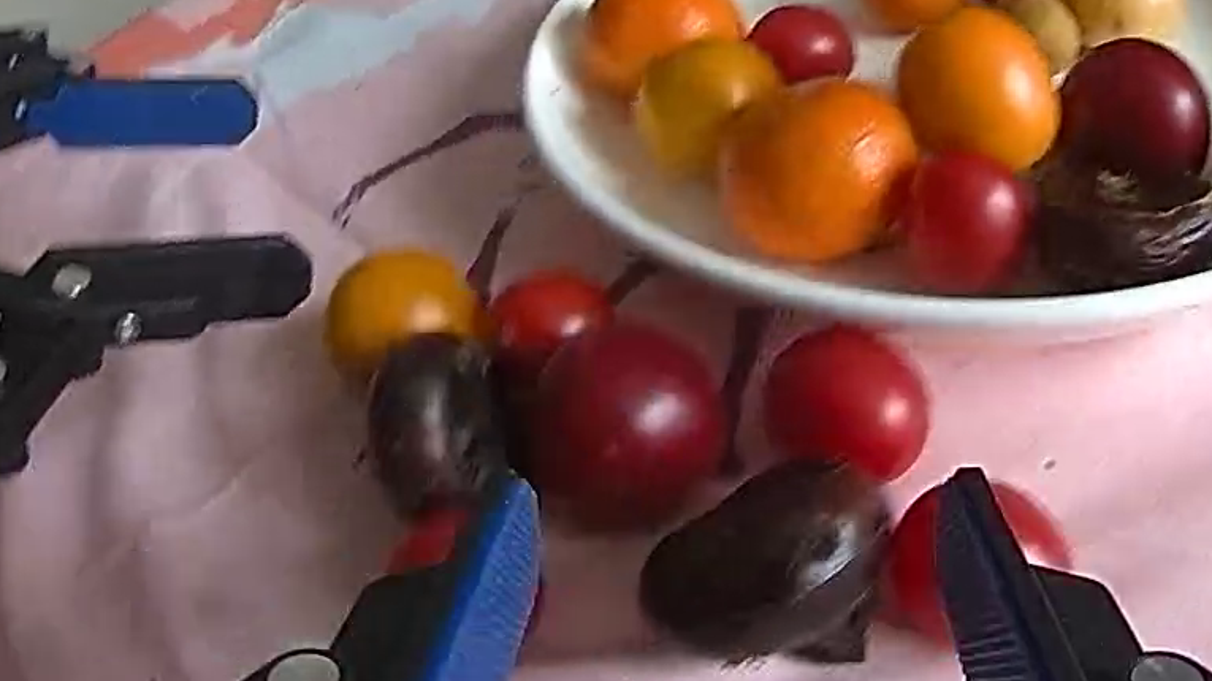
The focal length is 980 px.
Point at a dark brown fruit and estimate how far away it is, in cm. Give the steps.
Pixel: (770, 563)
Endpoints: (663, 538), (877, 580)
Size in the image = sqrt((877 - 663)**2 + (580 - 538)**2) = 218 px
Physical size ~ 3.5 cm
Distance = focal length * physical size / size in the image = 980 * 3.5 / 218 = 15.7 cm
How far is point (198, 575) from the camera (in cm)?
18.3
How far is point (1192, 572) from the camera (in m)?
0.159
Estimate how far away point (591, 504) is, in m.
0.173
